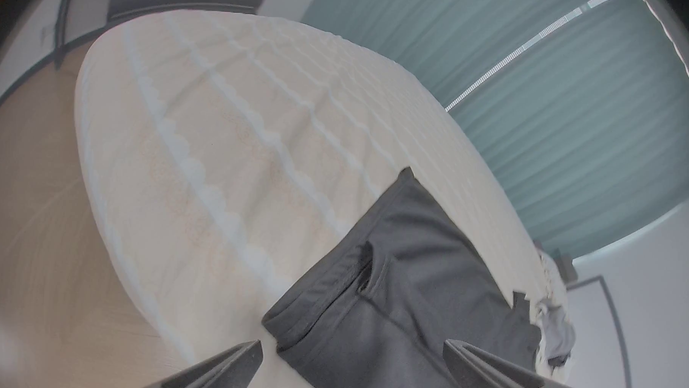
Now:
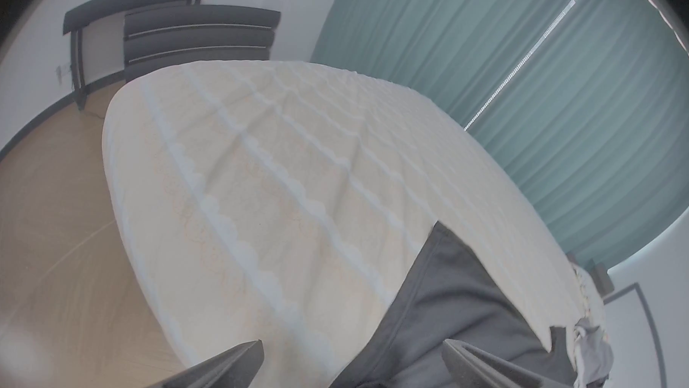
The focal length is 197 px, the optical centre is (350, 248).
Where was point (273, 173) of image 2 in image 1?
[234, 105]
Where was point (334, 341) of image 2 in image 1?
[274, 259]
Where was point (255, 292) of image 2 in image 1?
[197, 202]
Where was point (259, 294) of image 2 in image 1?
[201, 205]
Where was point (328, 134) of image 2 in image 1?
[297, 80]
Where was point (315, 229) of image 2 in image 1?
[268, 154]
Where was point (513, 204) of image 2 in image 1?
[484, 182]
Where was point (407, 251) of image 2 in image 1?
[363, 190]
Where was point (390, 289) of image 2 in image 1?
[341, 220]
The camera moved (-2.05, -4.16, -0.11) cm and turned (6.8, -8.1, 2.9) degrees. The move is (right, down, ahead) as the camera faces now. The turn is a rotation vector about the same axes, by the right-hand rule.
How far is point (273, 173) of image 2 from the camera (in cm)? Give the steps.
In image 1: (234, 105)
Lens distortion: too large to triangulate
Depth ≈ 18.1 cm
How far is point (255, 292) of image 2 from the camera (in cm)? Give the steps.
In image 1: (197, 202)
Lens distortion: too large to triangulate
Depth ≈ 12.7 cm
